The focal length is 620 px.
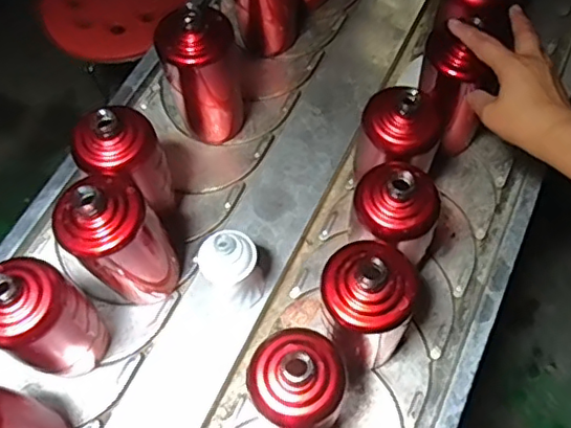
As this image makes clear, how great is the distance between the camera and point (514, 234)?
0.714 metres

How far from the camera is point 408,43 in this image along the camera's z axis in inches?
33.97

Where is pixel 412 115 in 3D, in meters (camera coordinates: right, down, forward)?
(0.123, -0.096, 0.593)

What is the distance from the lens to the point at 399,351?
67.0 cm

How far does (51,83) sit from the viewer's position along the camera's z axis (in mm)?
1877

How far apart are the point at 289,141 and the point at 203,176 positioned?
0.116 m

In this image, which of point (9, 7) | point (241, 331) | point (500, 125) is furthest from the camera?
point (9, 7)

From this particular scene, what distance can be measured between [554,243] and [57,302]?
3.911 feet

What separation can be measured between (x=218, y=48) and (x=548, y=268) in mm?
1043

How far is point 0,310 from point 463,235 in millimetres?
487

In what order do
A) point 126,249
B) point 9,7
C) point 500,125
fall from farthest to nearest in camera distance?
point 9,7 → point 126,249 → point 500,125

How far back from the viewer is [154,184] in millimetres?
673

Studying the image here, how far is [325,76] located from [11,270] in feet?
1.468

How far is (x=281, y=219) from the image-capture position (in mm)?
731

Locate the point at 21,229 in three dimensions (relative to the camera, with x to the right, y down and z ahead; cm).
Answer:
(-30.9, 1.8, 74.7)

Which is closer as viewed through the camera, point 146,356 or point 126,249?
point 126,249

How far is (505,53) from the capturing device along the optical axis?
0.545 metres

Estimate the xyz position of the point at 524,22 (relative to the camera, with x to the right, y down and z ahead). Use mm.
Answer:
(228, -183, 573)

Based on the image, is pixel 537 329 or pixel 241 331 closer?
pixel 241 331

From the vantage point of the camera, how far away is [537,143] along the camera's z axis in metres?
0.505

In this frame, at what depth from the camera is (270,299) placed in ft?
2.317

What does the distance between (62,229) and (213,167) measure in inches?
9.79

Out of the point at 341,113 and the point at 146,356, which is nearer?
the point at 146,356
